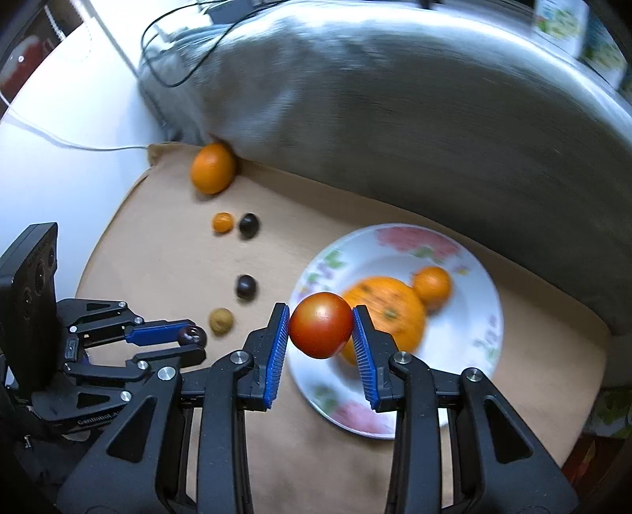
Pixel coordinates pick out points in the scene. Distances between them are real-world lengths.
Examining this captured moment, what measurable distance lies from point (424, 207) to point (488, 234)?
0.066 metres

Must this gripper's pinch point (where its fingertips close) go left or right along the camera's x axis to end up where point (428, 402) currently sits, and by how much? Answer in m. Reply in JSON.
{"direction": "right", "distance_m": 0.031}

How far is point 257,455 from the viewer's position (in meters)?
0.174

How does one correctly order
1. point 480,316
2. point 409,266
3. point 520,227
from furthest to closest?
point 409,266 > point 480,316 > point 520,227

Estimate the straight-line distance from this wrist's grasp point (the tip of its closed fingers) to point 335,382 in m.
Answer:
0.091

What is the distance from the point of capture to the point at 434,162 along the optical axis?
0.153 metres

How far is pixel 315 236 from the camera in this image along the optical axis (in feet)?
0.845

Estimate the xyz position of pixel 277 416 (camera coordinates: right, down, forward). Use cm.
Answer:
(-3.9, 15.9, 19.0)

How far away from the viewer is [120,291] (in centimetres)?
30.8

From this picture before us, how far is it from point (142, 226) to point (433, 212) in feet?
1.456

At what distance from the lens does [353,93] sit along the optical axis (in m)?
0.132

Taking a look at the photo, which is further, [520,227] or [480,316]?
[480,316]

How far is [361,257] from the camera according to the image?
0.217 meters

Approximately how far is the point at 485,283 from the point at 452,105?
5.59 inches

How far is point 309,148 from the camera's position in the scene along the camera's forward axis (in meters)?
0.205

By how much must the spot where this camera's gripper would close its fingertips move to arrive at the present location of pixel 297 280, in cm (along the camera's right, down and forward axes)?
(-2.2, -0.5, 11.4)

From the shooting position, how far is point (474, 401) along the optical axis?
2.02 inches

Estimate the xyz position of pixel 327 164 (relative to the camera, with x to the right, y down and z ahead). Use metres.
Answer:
(0.009, -0.079, 0.216)

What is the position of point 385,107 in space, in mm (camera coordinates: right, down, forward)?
(43, -90, 132)

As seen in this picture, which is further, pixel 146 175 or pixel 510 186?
pixel 146 175

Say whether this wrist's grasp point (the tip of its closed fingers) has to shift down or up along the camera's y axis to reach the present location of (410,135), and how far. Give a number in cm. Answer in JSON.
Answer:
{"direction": "up", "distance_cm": 11.3}

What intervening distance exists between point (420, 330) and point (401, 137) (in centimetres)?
13.5

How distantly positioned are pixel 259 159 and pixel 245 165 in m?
0.064

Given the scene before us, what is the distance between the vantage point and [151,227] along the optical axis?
34.3 centimetres

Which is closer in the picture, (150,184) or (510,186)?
(510,186)

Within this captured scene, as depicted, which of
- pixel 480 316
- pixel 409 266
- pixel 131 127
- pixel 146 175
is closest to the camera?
pixel 480 316

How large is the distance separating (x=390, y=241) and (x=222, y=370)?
7.02 inches
